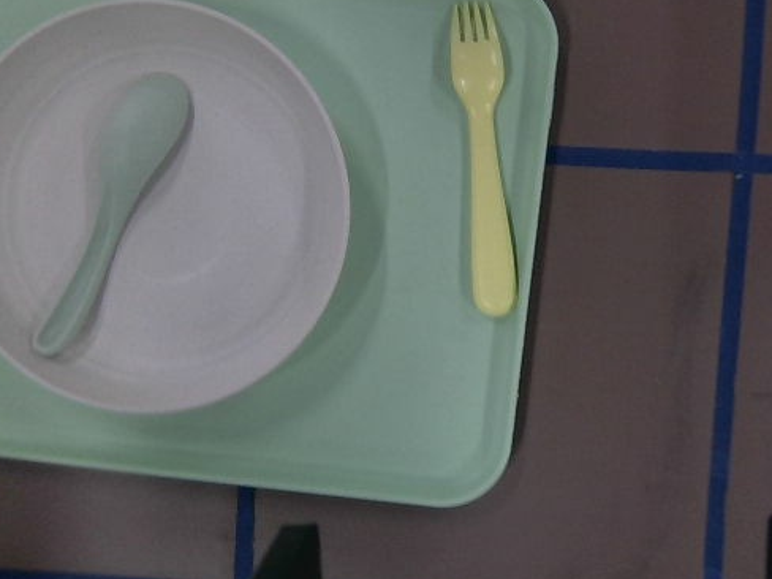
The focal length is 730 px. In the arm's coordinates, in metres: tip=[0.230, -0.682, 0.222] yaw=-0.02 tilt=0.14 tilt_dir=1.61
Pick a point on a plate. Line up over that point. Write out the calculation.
Plate: at (230, 258)
Where the gripper would land: (516, 403)
Gap right in the picture ~ -0.145 m
Gap up in the picture ~ 0.076 m
Picture right, in the arm's axes = (cos(yaw), sin(yaw)) = (cos(-0.02), sin(-0.02)) = (1.000, -0.020)
Picture up, in the arm's axes = (-sin(yaw), cos(yaw)) = (0.020, 1.000)
Move = gap right * picture right + gap up * picture up = -0.145 * (1.000, -0.020) + 0.076 * (0.020, 1.000) = (-0.143, 0.079) m
Target = tip + move = (0.230, -0.682) + (-0.143, 0.079) = (0.087, -0.603) m
Length of the move = sqrt((-0.143)**2 + 0.079**2) = 0.163 m
Lined up to begin with (within 0.02 m)? 0.163 >= 0.02, so no
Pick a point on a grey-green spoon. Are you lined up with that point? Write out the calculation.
Grey-green spoon: at (144, 124)
Where the gripper would land: (516, 403)
Gap right in the picture ~ -0.178 m
Gap up in the picture ~ 0.141 m
Picture right, in the arm's axes = (cos(yaw), sin(yaw)) = (cos(-0.02), sin(-0.02)) = (1.000, -0.020)
Picture up, in the arm's axes = (-sin(yaw), cos(yaw)) = (0.020, 1.000)
Move = gap right * picture right + gap up * picture up = -0.178 * (1.000, -0.020) + 0.141 * (0.020, 1.000) = (-0.175, 0.145) m
Target = tip + move = (0.230, -0.682) + (-0.175, 0.145) = (0.055, -0.537) m
Length of the move = sqrt((-0.175)**2 + 0.145**2) = 0.227 m
Lined up (within 0.02 m)? 0.227 >= 0.02, so no
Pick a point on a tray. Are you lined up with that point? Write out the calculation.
Tray: at (391, 408)
Where the gripper would land: (516, 403)
Gap right in the picture ~ -0.064 m
Gap up in the picture ~ -0.003 m
Picture right, in the arm's axes = (cos(yaw), sin(yaw)) = (cos(-0.02), sin(-0.02)) = (1.000, -0.020)
Picture up, in the arm's axes = (-sin(yaw), cos(yaw)) = (0.020, 1.000)
Move = gap right * picture right + gap up * picture up = -0.064 * (1.000, -0.020) + (-0.003) * (0.020, 1.000) = (-0.064, -0.002) m
Target = tip + move = (0.230, -0.682) + (-0.064, -0.002) = (0.166, -0.684) m
Length of the move = sqrt((-0.064)**2 + (-0.002)**2) = 0.064 m
Lined up (within 0.02 m)? 0.064 >= 0.02, so no
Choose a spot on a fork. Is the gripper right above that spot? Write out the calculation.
Fork: at (475, 48)
Where the gripper would land: (516, 403)
Gap right in the picture ~ -0.017 m
Gap up in the picture ~ 0.178 m
Picture right, in the arm's axes = (cos(yaw), sin(yaw)) = (cos(-0.02), sin(-0.02)) = (1.000, -0.020)
Picture up, in the arm's axes = (-sin(yaw), cos(yaw)) = (0.020, 1.000)
Move = gap right * picture right + gap up * picture up = -0.017 * (1.000, -0.020) + 0.178 * (0.020, 1.000) = (-0.013, 0.178) m
Target = tip + move = (0.230, -0.682) + (-0.013, 0.178) = (0.217, -0.504) m
Length of the move = sqrt((-0.013)**2 + 0.178**2) = 0.178 m
Lined up (within 0.02 m)? 0.178 >= 0.02, so no
